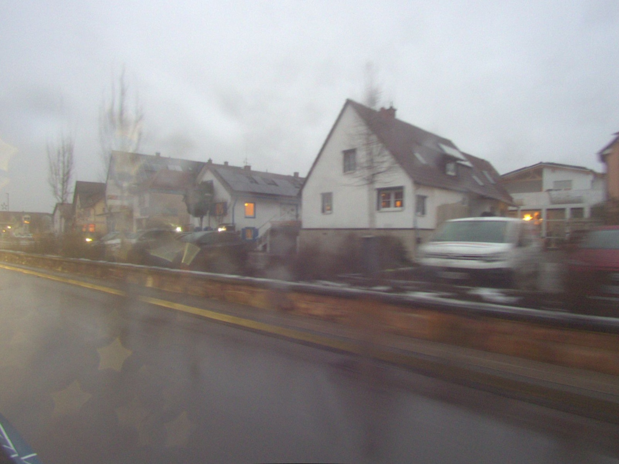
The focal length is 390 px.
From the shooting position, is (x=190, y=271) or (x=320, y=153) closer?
(x=190, y=271)

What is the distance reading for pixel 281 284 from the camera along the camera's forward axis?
7365mm

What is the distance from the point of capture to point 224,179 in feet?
115

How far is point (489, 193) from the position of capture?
27.5 metres

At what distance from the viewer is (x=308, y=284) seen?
6435mm

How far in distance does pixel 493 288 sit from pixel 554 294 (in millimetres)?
678

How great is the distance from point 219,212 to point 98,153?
20398mm

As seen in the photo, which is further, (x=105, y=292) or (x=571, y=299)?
(x=105, y=292)

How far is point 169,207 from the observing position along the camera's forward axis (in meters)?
45.6

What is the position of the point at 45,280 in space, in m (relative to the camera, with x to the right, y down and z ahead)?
(-8.41, 1.49, 12.19)

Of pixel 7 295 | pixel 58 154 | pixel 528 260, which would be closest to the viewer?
pixel 528 260

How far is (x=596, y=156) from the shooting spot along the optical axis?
17339mm

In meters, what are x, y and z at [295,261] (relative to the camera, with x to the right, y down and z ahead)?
(-0.29, 0.57, 7.75)

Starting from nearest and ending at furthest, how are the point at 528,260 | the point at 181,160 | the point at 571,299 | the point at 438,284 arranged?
1. the point at 571,299
2. the point at 528,260
3. the point at 438,284
4. the point at 181,160

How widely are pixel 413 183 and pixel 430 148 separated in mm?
5955

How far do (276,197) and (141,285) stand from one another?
27810mm

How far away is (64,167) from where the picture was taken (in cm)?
1668

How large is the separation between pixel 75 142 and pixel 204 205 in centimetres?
1753

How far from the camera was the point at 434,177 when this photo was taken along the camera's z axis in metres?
22.6

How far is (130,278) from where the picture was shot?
33.3 ft

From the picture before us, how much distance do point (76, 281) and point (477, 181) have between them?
86.7 feet

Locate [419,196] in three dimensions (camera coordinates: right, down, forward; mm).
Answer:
(5938, -1858, 20987)

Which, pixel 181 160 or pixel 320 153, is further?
pixel 181 160
